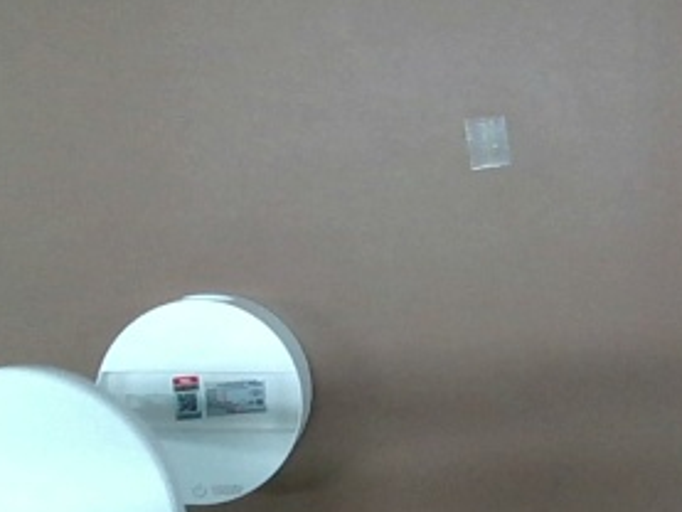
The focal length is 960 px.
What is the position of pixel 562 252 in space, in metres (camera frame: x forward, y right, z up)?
(0.557, 0.132, 0.002)

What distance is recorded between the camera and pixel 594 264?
21.88 inches

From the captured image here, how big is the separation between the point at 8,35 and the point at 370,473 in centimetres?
33.7

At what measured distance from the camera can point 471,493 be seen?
0.571 meters

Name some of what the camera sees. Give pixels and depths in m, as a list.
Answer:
- white round-based stand (208, 395): 0.558 m

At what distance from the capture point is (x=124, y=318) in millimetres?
587

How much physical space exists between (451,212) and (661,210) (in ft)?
0.408

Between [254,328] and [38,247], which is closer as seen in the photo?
[254,328]

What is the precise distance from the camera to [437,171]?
0.562m

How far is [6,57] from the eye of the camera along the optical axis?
585mm

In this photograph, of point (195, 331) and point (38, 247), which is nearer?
point (195, 331)

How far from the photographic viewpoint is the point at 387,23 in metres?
0.560

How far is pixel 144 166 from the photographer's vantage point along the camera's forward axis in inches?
22.85

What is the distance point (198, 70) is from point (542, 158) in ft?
0.689

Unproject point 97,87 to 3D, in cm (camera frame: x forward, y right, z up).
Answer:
(58.0, -14.2, 10.0)

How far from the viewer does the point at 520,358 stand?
56.4 cm

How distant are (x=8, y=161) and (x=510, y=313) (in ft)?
1.022
